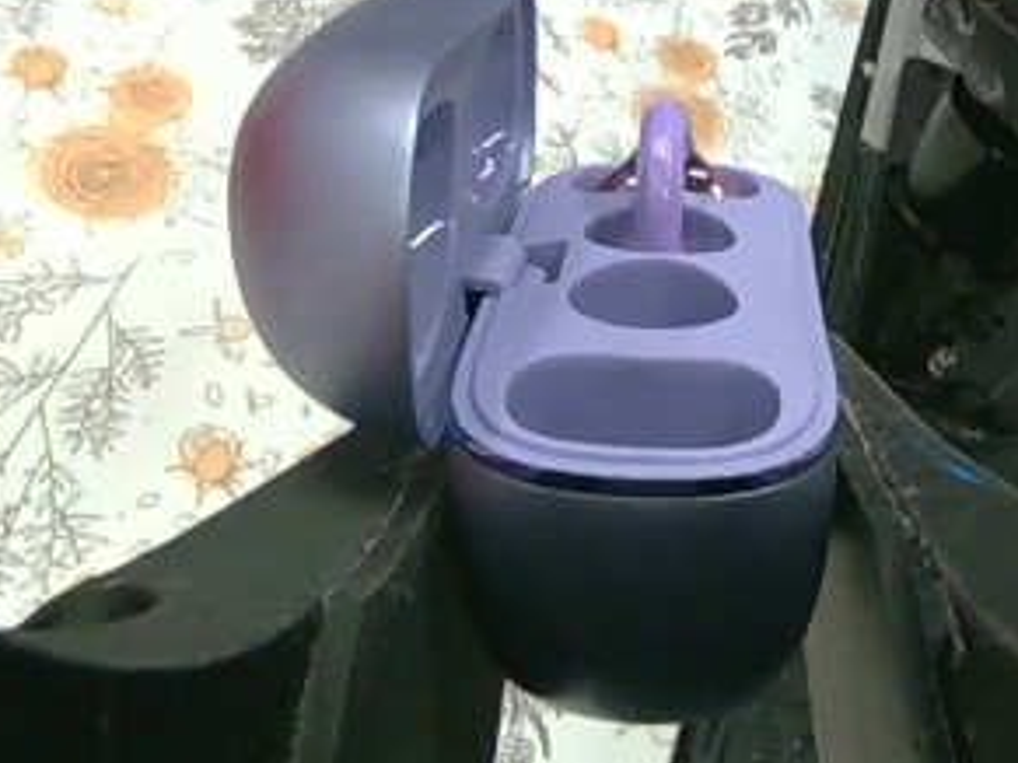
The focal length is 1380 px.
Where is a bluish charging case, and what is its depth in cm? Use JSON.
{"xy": [606, 334], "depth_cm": 9.8}
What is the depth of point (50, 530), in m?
0.365
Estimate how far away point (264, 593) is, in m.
0.076
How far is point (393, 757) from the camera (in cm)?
8.1
